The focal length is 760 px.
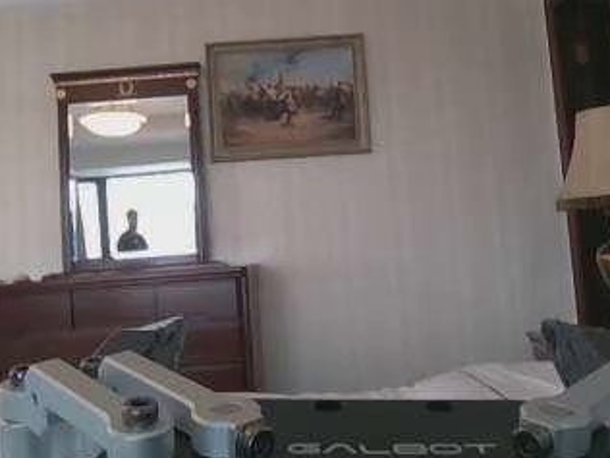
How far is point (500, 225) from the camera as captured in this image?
3.77 m

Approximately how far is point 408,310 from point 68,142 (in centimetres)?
188.2

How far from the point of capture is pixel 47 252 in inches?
150.03

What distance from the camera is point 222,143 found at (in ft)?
12.48

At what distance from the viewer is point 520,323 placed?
374.1cm

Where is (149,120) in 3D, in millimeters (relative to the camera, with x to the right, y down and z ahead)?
(-777, -547, 3780)

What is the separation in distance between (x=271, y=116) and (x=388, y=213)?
30.16 inches

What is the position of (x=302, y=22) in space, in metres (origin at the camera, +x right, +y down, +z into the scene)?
(-0.015, -1.066, 3.814)

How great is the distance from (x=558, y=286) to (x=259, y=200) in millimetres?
1548

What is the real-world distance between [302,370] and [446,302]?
785 mm

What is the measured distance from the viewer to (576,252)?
3.67 metres

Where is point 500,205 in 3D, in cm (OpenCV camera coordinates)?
(98.1, -12.1, 376.6)

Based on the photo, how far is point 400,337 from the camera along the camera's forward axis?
377.1 cm

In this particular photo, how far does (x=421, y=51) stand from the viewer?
12.454 ft

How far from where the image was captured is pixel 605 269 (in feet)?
8.14

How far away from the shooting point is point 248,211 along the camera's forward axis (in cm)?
380.0

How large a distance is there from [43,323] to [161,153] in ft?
3.25

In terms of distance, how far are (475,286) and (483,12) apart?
55.18 inches
